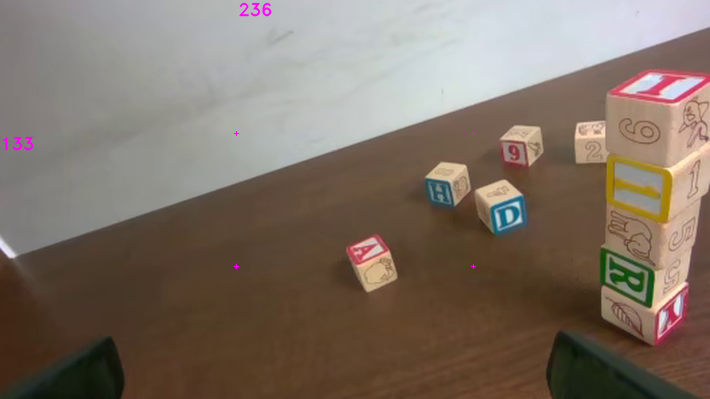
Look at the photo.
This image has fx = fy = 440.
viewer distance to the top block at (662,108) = 7 inches
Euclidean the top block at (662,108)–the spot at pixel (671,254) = 3 inches
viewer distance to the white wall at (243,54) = 22 inches
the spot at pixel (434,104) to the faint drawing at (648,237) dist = 17 inches
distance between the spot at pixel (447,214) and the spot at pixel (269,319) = 8 inches
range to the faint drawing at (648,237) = 9 inches
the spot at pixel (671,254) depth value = 9 inches
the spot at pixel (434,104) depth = 24 inches
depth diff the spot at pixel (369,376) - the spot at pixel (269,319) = -3 inches
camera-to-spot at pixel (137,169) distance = 24 inches
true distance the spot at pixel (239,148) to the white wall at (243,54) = 5 inches
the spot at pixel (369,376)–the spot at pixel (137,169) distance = 19 inches
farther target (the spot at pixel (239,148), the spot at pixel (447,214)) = the spot at pixel (239,148)
